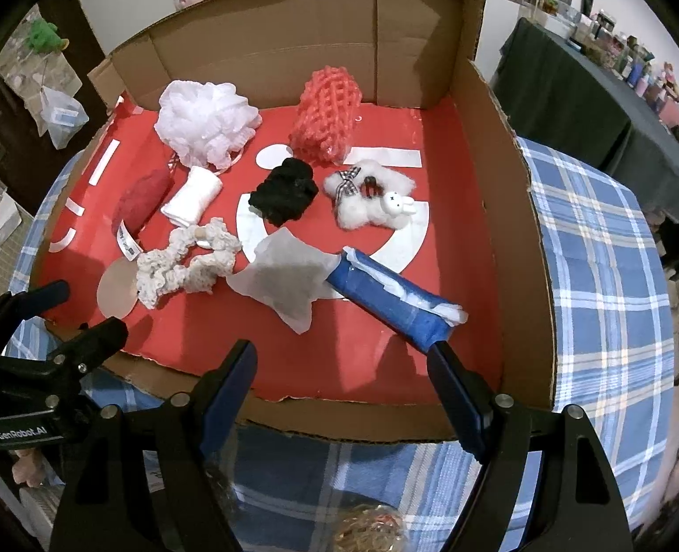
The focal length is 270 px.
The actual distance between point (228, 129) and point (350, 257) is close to 14 centimeters.
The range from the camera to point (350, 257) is 15 centimeters.
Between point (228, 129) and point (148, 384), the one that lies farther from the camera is point (228, 129).
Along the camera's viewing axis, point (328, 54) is 18 centimeters out.
